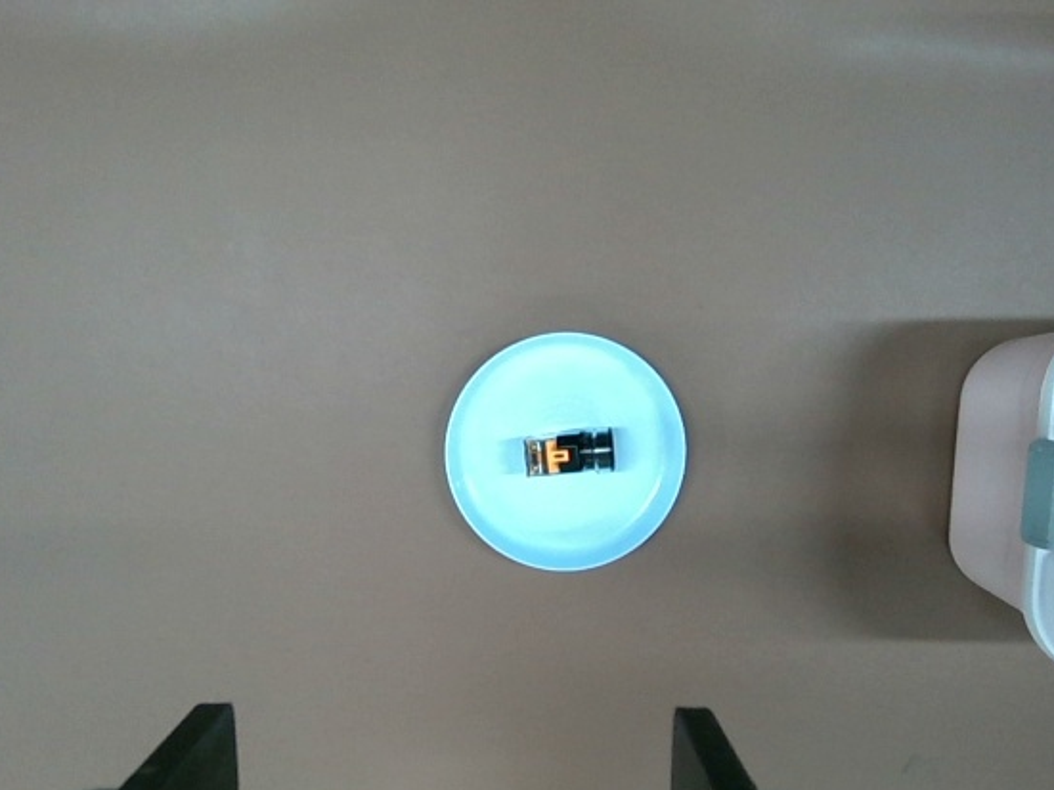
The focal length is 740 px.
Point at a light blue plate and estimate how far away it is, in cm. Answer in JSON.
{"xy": [565, 381], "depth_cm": 58.1}
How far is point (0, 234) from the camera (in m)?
0.58
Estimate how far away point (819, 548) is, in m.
0.60
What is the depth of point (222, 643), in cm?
62.1
